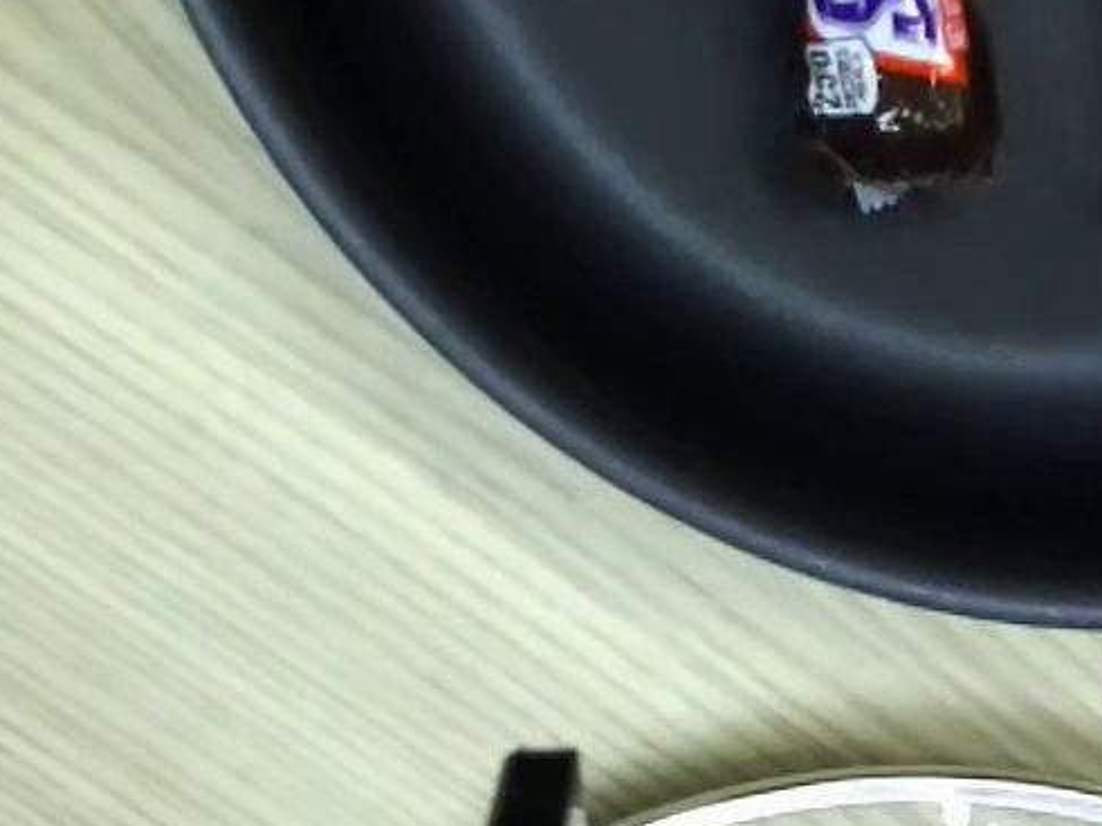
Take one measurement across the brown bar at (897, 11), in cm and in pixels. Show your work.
True size ≈ 2.3 cm
Edge pixels: (806, 24), (968, 2)
Size in the image = √((968 − 806)² + (24 − 2)²) = 163 px
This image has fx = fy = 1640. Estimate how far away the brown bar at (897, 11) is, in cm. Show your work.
Distance from the camera = focal length × true size / size in the image = 1640 × 2.3 / 163 = 23.1 cm
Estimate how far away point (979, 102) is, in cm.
24.2
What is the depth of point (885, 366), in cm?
27.5
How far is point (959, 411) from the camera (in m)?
0.274
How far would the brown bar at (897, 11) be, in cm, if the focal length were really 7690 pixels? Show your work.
Distance from the camera = focal length × true size / size in the image = 7690 × 2.3 / 163 = 108.5 cm
